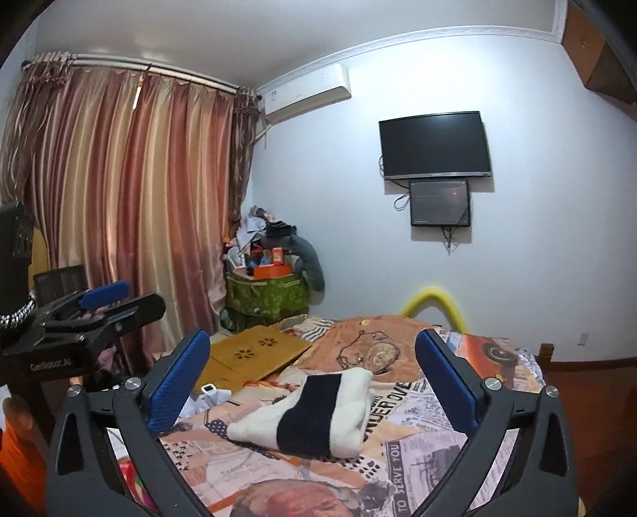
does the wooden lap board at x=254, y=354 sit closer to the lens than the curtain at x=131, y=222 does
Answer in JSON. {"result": true}
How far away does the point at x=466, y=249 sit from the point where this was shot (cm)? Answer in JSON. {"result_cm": 133.2}
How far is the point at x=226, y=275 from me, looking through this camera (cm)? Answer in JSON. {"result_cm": 203.2}
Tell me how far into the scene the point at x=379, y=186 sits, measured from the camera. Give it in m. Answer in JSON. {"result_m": 1.627}
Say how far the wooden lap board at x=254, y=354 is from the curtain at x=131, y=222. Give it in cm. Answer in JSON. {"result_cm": 128.5}
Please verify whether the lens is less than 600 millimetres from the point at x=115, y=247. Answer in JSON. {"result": false}
